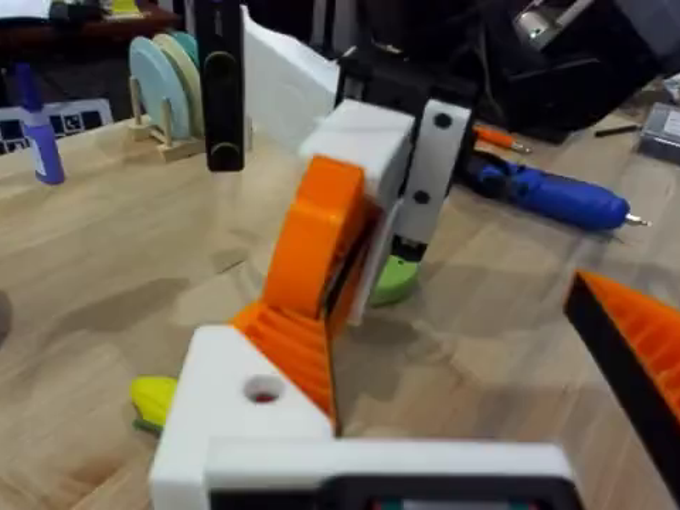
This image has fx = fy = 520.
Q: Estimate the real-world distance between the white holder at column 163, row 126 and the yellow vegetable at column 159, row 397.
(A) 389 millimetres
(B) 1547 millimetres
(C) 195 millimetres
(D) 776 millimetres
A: (A) 389 millimetres
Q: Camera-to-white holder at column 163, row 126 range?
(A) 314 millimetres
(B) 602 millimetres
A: (B) 602 millimetres
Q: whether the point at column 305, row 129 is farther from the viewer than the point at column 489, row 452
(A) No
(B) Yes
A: (B) Yes
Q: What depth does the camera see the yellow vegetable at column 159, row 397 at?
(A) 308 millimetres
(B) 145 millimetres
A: (A) 308 millimetres
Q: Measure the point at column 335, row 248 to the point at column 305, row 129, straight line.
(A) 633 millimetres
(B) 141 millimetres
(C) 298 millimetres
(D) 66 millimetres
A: (B) 141 millimetres
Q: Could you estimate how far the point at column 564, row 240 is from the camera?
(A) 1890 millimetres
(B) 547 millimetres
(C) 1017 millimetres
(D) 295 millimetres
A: (B) 547 millimetres
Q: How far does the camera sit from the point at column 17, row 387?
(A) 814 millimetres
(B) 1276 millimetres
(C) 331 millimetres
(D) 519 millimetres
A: (C) 331 millimetres
